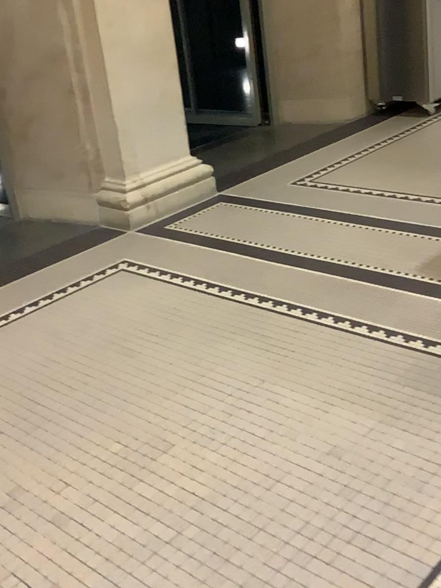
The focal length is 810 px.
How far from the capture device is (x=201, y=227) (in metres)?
4.39

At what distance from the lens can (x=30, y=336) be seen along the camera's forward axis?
11.3 ft

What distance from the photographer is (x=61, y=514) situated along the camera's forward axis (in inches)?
91.7

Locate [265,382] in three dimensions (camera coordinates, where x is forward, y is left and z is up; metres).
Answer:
(2.84, -0.16, -0.31)

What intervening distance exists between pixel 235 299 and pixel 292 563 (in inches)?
63.4

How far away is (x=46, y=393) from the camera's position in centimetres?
297

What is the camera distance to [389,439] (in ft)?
8.01

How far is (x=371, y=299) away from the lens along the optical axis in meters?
3.33

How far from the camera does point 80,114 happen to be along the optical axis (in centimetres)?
451

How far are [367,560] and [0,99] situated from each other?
357cm

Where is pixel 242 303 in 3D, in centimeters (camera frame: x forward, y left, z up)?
(346, -10, -4)

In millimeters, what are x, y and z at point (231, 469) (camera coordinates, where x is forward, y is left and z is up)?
(2414, -33, -511)

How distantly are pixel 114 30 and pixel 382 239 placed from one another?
1.84 meters

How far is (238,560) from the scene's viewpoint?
2074 millimetres

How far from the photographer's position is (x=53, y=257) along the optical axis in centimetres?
426
